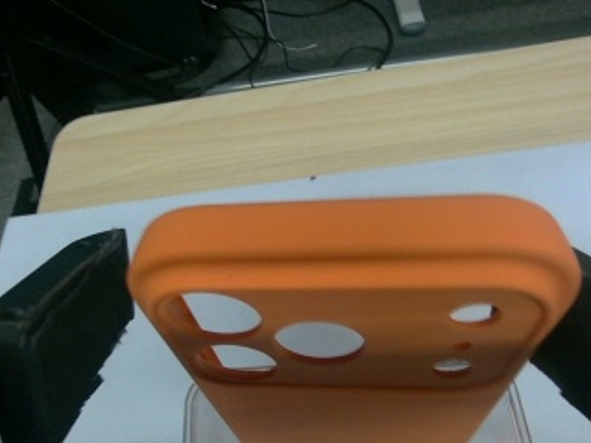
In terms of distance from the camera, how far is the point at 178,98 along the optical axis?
1.210m

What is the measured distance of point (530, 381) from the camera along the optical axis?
0.184 m

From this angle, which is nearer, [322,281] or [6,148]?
[322,281]

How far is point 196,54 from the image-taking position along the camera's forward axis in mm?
1186

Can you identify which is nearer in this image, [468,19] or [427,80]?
[427,80]

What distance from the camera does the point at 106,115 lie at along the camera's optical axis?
1.061 ft

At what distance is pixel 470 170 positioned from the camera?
9.27 inches

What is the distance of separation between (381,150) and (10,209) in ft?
3.954

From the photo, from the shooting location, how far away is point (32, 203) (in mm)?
1098

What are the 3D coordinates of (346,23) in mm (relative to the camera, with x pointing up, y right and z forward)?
(620, 157, 1251)

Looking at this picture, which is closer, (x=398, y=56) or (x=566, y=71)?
(x=566, y=71)

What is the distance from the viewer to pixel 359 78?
0.312 metres

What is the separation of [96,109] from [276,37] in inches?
23.86

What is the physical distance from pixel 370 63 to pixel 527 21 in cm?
45.4

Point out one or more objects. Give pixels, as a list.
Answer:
- orange phone case [353, 296]

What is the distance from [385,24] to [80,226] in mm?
1211

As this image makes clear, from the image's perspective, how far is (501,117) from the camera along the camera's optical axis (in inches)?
10.90

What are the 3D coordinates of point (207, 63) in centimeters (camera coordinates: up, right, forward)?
(49.1, -27.4, 122.8)
